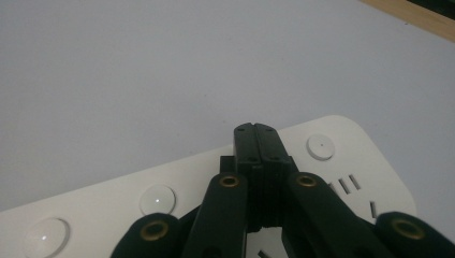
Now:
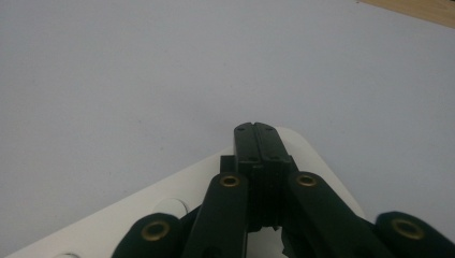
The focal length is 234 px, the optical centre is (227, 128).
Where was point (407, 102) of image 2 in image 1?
[447, 120]
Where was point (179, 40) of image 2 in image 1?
[241, 32]
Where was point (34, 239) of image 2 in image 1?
[113, 177]
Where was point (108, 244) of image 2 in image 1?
[196, 184]
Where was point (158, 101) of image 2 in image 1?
[221, 81]
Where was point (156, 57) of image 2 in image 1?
[220, 43]
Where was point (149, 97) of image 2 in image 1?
[213, 76]
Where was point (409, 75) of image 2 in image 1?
[451, 96]
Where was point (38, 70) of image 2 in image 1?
[115, 38]
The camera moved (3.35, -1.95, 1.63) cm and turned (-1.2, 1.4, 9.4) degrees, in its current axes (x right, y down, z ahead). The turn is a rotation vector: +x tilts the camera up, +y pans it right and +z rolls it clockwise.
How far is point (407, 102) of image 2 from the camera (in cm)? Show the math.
In image 1: (447, 120)
Lens distortion: small
Corrected for the turn = (447, 120) rotated by (1.2, -1.4, -9.4) degrees = (432, 81)
Shift in x = 432 − 407 = 25 px
Pixels from centre = 432 − 227 = 205 px
Depth = (focal length × move right − pixels from centre × move ahead) / shift = (234 × 3.35 − 205 × 1.63) / 25 = (783.9 − 334.15) / 25 = 449.75 / 25 = 18.0 cm
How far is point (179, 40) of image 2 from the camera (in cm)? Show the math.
In image 1: (241, 32)
Lens distortion: small
Corrected for the turn = (241, 32) rotated by (1.2, -1.4, -9.4) degrees = (219, 26)
Shift in x = 219 − 179 = 40 px
Pixels from centre = 219 − 227 = -8 px
Depth = (focal length × move right − pixels from centre × move ahead) / shift = (234 × 3.35 − (-8) × 1.63) / 40 = (783.9 − (-13.04)) / 40 = 796.94 / 40 = 19.9 cm
